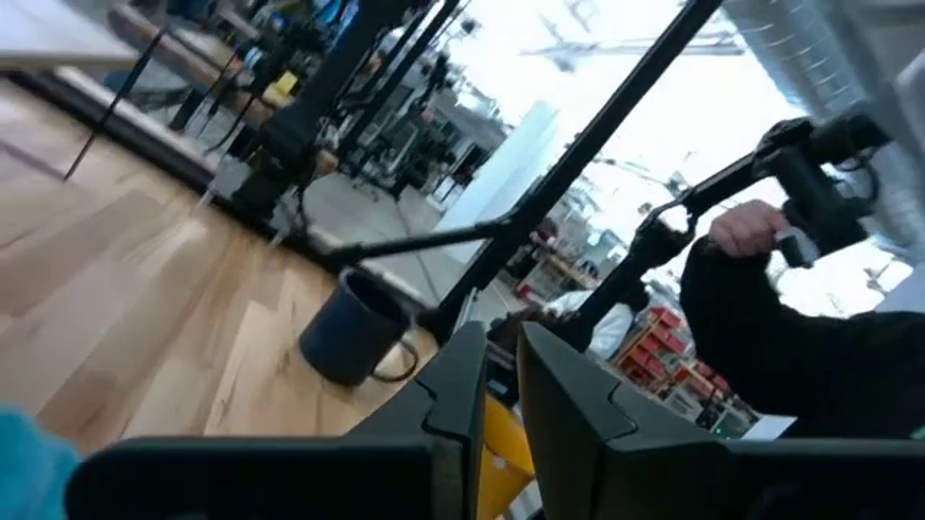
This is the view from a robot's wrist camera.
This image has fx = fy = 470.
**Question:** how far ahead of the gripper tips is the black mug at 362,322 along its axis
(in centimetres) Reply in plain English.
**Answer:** The fingertips would draw level with the black mug at 362,322 after a forward move of 33.1 cm.

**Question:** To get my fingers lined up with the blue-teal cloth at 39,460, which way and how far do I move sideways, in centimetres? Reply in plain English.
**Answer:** In the left-right direction, the blue-teal cloth at 39,460 is displaced from the claw by 20.9 cm to the left.

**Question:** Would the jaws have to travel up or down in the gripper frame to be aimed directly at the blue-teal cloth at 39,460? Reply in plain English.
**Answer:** In the gripper frame, pointing straight at the blue-teal cloth at 39,460 requires the gripper to move down.

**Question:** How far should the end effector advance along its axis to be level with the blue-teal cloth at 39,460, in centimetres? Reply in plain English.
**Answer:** The approach depth from the fingertips to the blue-teal cloth at 39,460 is about 7.6 cm.

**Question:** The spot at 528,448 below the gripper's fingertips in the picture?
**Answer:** Yes.

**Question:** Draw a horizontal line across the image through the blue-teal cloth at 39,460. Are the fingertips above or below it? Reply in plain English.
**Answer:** The fingertips appear above the blue-teal cloth at 39,460 in the image.

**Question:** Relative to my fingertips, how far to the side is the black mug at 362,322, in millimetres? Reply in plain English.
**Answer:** To line the gripper up with the black mug at 362,322, it needs to move 117 mm to the left.

